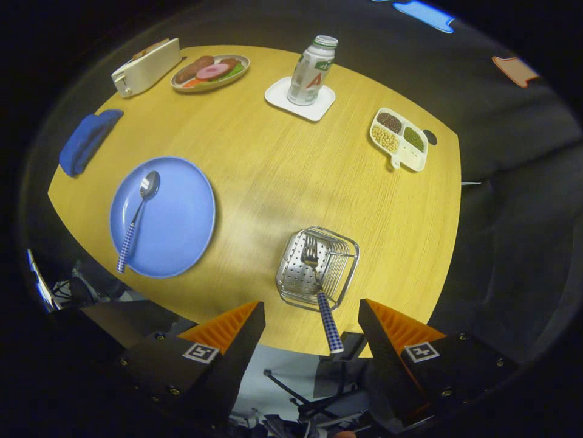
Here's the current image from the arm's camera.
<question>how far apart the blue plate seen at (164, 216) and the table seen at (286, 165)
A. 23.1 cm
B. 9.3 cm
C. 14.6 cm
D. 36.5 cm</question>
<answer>A</answer>
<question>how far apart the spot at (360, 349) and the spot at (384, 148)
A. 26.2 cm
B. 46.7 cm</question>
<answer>B</answer>
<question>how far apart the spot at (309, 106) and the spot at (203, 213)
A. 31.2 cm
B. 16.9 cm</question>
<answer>A</answer>
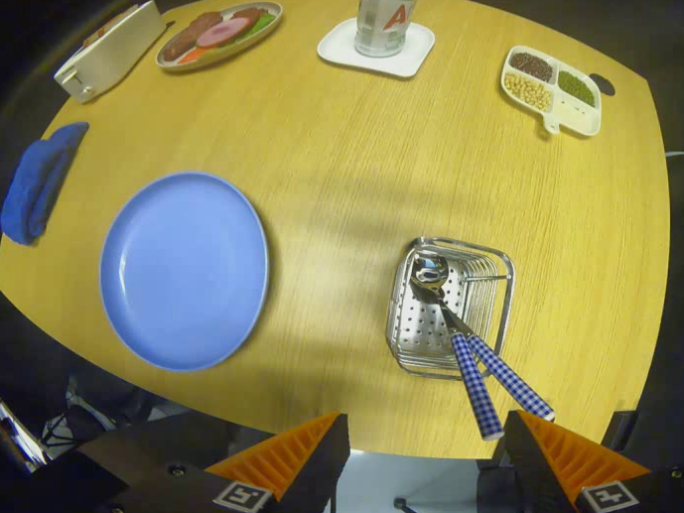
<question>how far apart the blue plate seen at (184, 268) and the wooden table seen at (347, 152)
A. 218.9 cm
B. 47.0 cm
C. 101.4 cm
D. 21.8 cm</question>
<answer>D</answer>
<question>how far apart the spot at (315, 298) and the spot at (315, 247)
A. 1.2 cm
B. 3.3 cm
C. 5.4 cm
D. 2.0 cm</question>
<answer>C</answer>
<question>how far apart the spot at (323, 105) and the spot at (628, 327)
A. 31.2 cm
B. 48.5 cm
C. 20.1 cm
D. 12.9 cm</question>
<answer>B</answer>
